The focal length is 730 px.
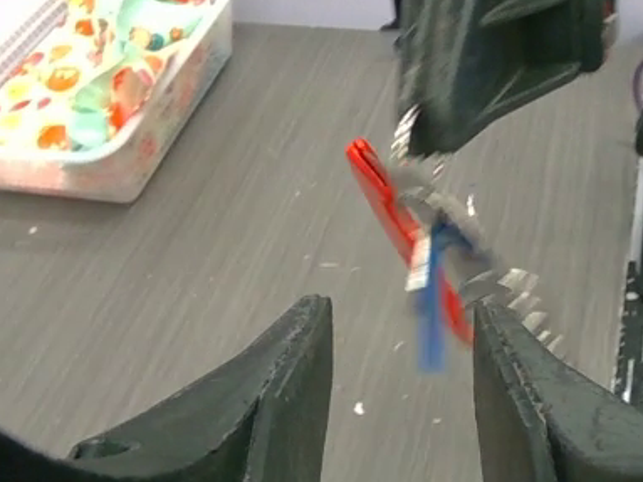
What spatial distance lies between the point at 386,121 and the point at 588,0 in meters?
0.599

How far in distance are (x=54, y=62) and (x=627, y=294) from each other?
2.248 ft

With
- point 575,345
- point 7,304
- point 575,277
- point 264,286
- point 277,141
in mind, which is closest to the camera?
point 575,345

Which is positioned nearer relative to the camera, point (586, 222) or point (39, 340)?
point (586, 222)

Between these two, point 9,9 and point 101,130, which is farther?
point 9,9

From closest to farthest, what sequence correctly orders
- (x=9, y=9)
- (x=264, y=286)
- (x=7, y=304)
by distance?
(x=264, y=286), (x=7, y=304), (x=9, y=9)

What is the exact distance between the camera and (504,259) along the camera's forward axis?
0.641 m

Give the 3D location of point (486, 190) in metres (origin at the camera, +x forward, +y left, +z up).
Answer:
(0.702, -0.164, 0.050)

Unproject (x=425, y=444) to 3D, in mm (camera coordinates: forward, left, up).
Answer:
(544, -80, -153)

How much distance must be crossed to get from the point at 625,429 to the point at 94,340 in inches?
25.57

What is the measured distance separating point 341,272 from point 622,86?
1.249 feet

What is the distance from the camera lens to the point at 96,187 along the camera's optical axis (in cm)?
75.9

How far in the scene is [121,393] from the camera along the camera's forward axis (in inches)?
25.04

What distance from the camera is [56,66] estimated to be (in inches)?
34.56

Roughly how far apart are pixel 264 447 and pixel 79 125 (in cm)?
65.6

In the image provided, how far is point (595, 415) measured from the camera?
0.266 ft

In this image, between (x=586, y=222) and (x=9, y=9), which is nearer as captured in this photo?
(x=586, y=222)

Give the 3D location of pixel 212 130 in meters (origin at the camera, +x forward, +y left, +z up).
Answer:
(0.849, 0.121, 0.127)

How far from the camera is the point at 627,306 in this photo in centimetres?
58.1

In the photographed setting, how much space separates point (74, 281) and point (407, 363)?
34.2cm

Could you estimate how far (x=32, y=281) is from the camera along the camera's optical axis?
0.745 meters

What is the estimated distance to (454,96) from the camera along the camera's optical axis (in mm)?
161

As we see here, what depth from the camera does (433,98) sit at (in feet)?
0.529
